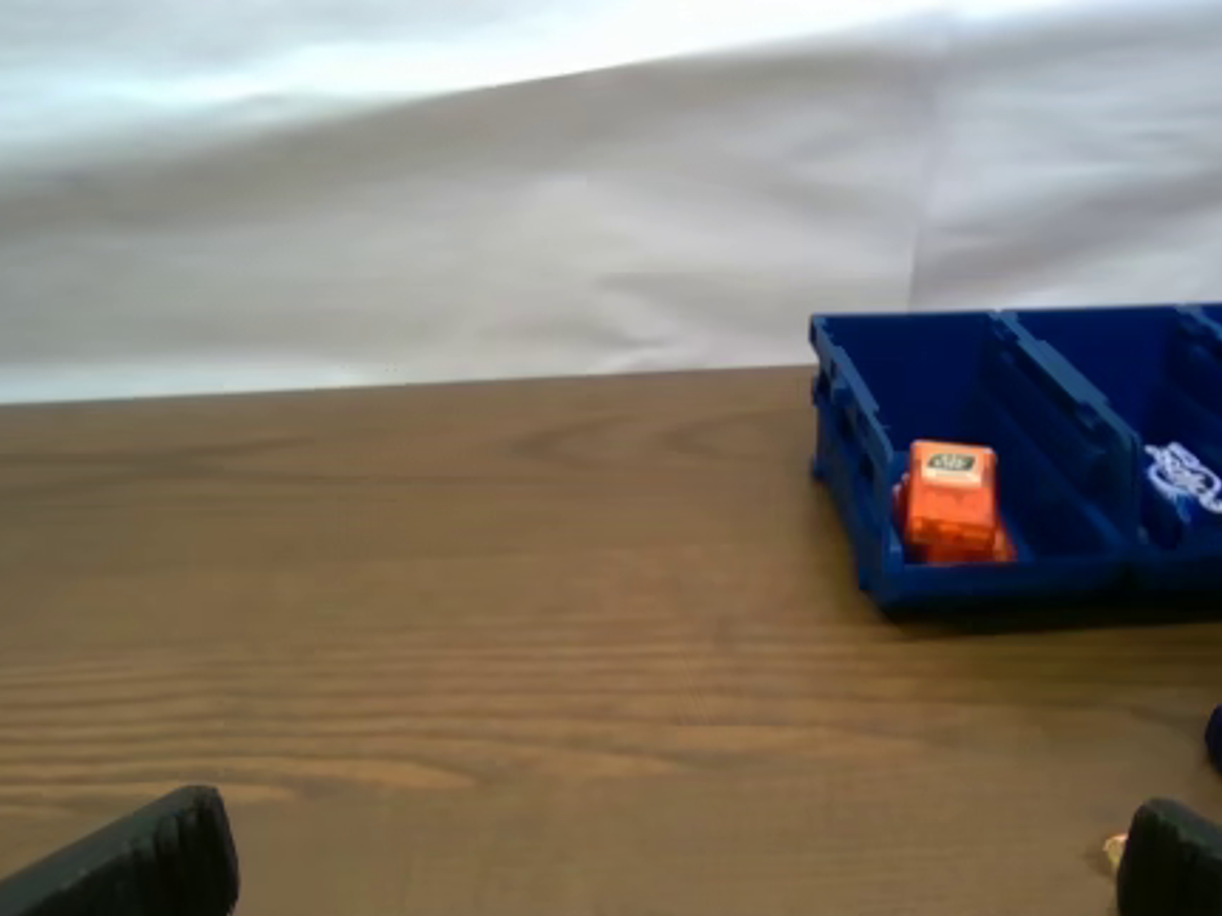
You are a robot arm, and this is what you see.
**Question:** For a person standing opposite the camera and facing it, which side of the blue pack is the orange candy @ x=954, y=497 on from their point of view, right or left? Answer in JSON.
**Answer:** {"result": "right"}

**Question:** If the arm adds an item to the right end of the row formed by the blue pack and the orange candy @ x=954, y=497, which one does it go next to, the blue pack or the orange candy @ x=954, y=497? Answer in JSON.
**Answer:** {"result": "the blue pack"}

